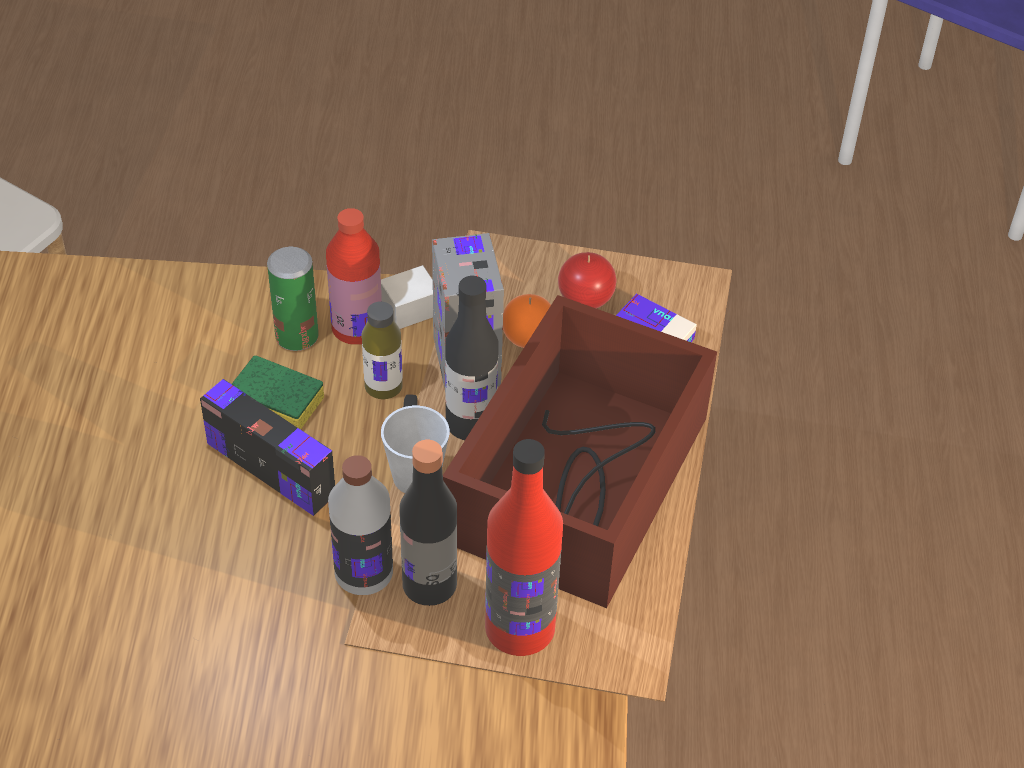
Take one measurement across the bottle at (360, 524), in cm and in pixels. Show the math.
Real span ~ 6.4 cm
Endpoints: (330, 527), (390, 522)
Apparent span = sqrt((390 - 330)**2 + (527 - 522)**2) = 60 px
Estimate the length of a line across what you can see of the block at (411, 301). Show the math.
Real span ~ 6.3 cm
Endpoints: (401, 273), (418, 321)
Apparent span = sqrt((418 - 401)**2 + (321 - 273)**2) = 51 px
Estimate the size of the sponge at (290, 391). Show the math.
Real span ~ 10.2 cm
Endpoints: (247, 363), (315, 408)
Apparent span = sqrt((315 - 247)**2 + (408 - 363)**2) = 82 px
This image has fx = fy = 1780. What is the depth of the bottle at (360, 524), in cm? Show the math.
Distance from the camera = focal length * real span / apparent span = 1780 * 6.4 / 60 = 189.9 cm
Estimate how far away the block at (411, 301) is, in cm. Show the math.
Distance from the camera = focal length * real span / apparent span = 1780 * 6.3 / 51 = 219.9 cm
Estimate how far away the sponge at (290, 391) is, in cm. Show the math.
Distance from the camera = focal length * real span / apparent span = 1780 * 10.2 / 82 = 221.4 cm
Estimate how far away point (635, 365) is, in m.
2.086
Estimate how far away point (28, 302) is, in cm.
221.9
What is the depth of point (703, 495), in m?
3.099
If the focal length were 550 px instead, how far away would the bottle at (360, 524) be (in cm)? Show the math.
Distance from the camera = focal length * real span / apparent span = 550 * 6.4 / 60 = 58.7 cm
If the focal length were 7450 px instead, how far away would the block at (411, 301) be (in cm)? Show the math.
Distance from the camera = focal length * real span / apparent span = 7450 * 6.3 / 51 = 920.3 cm
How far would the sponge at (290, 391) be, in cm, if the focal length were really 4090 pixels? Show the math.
Distance from the camera = focal length * real span / apparent span = 4090 * 10.2 / 82 = 508.8 cm
